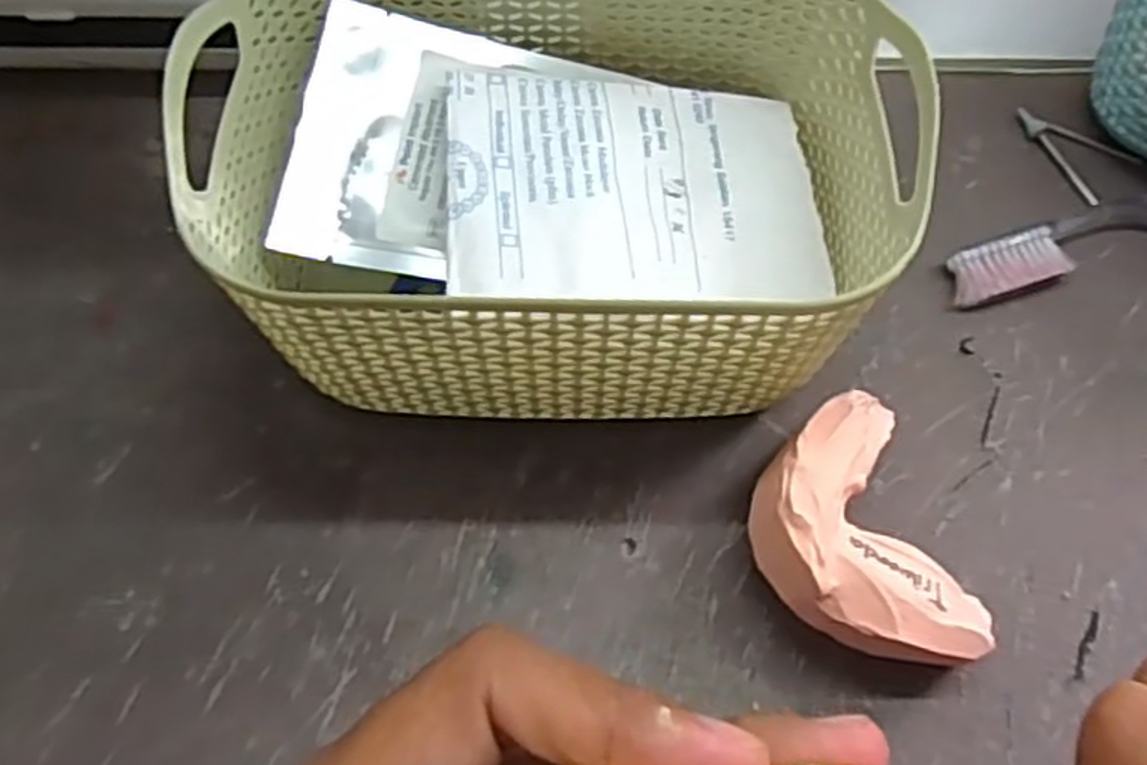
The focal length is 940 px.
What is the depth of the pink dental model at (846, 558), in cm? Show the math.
Edge pixels: (824, 402), (951, 667)
Physical size ≈ 7.4 cm
Size in pixels = √((951 - 824)² + (667 - 402)²) = 294 px
Depth = focal length · physical size / size in pixels = 940 · 7.4 / 294 = 23.7 cm
